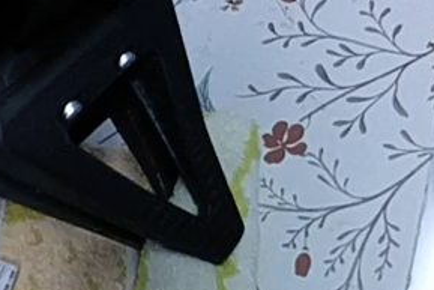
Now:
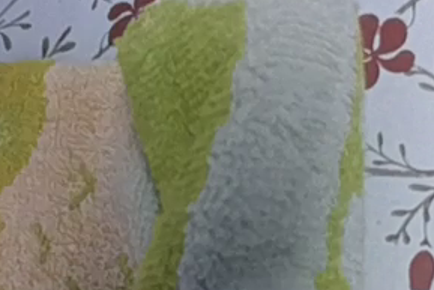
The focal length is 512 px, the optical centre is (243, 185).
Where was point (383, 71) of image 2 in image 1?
[287, 154]
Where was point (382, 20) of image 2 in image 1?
[289, 125]
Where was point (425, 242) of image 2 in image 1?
[305, 248]
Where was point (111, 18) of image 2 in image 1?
hidden
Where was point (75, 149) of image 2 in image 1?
hidden
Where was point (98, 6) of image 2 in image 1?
hidden
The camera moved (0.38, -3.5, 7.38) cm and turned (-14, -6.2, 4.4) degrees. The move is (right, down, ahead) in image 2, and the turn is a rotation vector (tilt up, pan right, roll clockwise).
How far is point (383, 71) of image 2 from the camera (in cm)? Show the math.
Match in image 1: (287, 154)
Lens distortion: too large to triangulate
Estimated depth ≈ 10.7 cm
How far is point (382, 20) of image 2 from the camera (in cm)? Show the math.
Match in image 1: (289, 125)
Lens distortion: too large to triangulate
Estimated depth ≈ 10.9 cm
